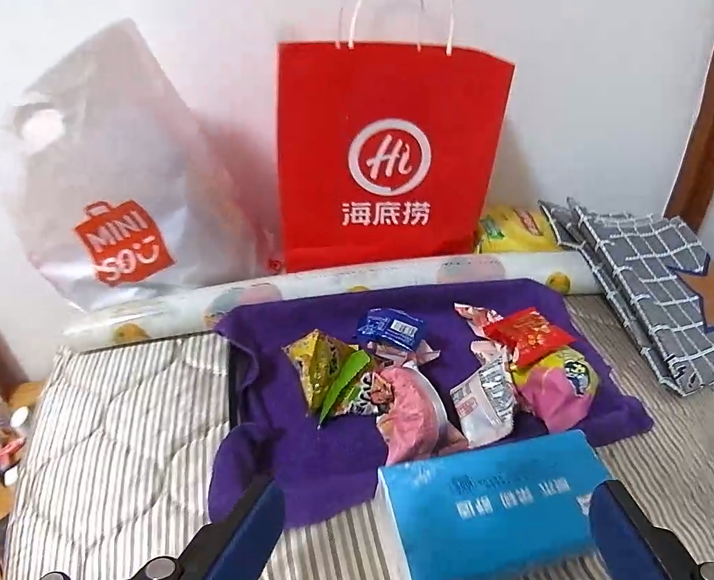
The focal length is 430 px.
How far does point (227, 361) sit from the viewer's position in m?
0.407

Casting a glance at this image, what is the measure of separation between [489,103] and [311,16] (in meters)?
0.226

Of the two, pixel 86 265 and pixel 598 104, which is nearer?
pixel 86 265

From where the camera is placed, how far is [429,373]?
38.5cm

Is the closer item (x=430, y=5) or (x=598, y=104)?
(x=430, y=5)

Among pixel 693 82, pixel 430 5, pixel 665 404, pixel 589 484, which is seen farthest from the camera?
pixel 693 82

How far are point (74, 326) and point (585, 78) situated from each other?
2.348 ft

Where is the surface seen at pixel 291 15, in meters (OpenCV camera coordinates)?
(-0.089, -0.315, 0.412)

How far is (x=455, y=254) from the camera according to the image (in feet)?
1.648

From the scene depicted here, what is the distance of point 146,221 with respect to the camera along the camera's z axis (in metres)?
0.378

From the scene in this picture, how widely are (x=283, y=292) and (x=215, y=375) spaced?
0.345 ft

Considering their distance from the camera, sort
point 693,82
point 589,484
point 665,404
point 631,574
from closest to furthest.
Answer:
point 631,574
point 589,484
point 665,404
point 693,82

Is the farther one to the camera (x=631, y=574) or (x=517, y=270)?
(x=517, y=270)

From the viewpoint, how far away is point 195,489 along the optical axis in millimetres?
293

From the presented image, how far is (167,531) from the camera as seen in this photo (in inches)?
10.25

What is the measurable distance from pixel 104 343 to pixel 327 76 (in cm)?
34.6

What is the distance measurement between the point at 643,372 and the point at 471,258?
238 millimetres

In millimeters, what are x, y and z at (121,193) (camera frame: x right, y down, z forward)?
(-220, -97, 347)

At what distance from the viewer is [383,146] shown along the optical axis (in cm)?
41.8

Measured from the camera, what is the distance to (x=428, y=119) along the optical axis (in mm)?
404

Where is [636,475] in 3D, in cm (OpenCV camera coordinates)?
(24.1, 15.6, 28.7)

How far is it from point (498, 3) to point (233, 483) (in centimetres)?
57.1

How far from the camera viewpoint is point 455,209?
0.467 m
